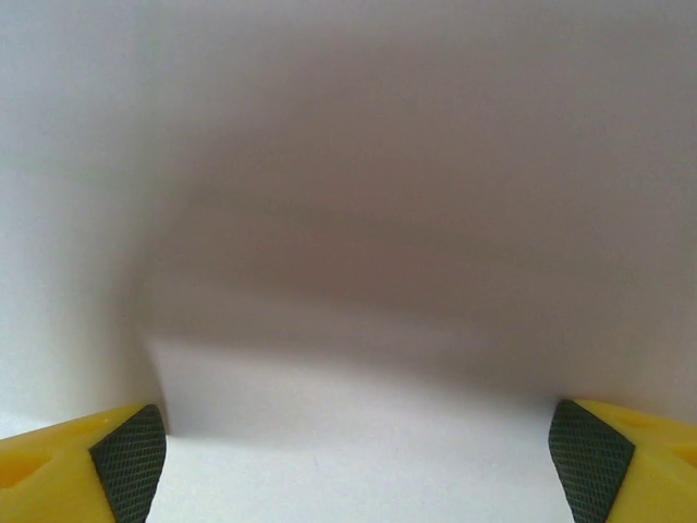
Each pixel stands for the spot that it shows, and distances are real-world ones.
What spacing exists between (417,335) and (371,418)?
0.023 m

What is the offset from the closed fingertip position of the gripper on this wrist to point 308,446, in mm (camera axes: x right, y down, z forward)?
(-11, 7, 7)

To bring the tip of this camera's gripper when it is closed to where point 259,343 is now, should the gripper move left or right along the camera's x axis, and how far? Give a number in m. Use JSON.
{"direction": "left", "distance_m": 0.021}

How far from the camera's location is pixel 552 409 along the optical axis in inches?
3.67

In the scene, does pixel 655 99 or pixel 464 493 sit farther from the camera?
pixel 464 493

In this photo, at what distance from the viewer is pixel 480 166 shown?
0.077 meters

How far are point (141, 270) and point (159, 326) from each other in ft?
0.042

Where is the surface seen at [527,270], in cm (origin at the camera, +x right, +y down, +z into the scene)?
(3.5, 0.1, 8.3)

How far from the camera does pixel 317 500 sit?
105mm

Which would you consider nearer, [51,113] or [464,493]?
[51,113]

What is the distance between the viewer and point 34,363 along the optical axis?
96 mm

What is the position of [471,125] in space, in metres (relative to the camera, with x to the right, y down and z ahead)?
(0.021, -0.025, 0.075)

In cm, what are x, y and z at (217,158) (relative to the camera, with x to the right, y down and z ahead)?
(-2.4, -2.0, 7.9)

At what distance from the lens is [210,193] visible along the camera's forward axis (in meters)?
0.081

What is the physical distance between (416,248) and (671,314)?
0.053 metres

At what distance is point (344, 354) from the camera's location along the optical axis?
91mm

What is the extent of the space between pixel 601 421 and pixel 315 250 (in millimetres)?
61

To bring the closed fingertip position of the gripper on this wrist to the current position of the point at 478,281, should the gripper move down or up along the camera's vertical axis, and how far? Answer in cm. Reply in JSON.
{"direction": "up", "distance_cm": 3.1}

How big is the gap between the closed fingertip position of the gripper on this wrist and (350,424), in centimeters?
0.5

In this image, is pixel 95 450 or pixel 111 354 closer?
pixel 95 450

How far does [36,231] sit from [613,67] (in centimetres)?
11.1

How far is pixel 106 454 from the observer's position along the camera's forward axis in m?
0.074

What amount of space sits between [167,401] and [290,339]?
34mm

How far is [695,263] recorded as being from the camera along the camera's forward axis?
0.081 metres

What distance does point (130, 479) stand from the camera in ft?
0.266
